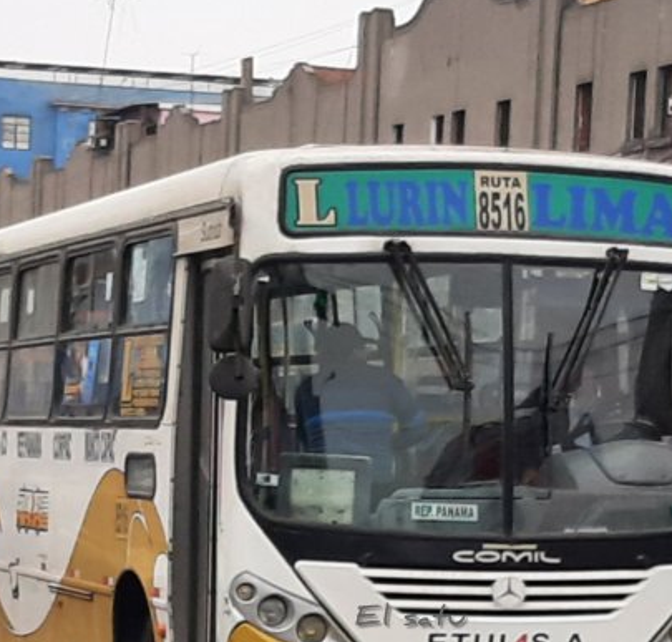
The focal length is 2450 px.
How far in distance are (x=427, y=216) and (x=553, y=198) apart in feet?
2.01

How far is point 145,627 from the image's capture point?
12247mm

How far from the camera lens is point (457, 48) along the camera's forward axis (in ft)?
167

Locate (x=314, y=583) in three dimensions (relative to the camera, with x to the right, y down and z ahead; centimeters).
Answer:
(-9, 111, 1042)

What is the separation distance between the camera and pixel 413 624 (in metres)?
10.4

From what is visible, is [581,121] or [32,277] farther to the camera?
[581,121]

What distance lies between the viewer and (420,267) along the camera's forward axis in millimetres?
10777

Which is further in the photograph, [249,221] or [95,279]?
[95,279]

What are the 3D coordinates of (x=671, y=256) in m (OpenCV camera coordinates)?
(1.53, -0.29, 11.17)

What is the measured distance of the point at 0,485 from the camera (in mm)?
15108

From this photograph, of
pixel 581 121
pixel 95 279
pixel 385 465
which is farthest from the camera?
pixel 581 121

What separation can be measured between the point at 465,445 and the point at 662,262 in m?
1.35

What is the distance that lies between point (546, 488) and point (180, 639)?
1881 millimetres

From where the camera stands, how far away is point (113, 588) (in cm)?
1244

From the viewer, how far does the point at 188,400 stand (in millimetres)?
11492

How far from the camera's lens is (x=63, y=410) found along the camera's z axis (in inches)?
537

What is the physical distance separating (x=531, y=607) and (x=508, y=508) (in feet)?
1.44

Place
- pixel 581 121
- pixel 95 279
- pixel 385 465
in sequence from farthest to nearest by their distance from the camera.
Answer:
1. pixel 581 121
2. pixel 95 279
3. pixel 385 465

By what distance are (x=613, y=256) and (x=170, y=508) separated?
236cm

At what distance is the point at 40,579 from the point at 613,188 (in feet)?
15.1

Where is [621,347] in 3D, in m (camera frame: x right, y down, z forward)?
(1.28, 0.12, 10.96)

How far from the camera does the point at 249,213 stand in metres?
10.9

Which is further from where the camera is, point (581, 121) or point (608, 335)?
point (581, 121)
